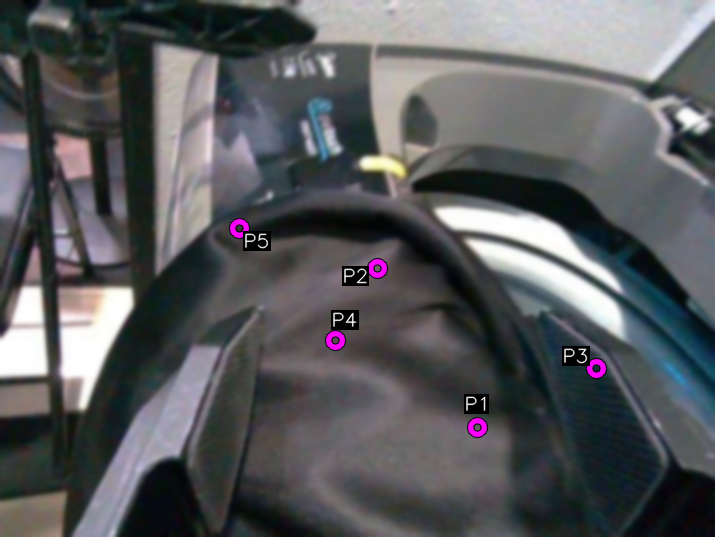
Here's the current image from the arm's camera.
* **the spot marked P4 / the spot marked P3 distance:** 62 mm.
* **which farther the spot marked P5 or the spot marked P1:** The spot marked P5.
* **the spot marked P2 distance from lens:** 138 mm.
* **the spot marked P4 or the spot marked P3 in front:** The spot marked P3.
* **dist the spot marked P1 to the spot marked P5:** 90 mm.
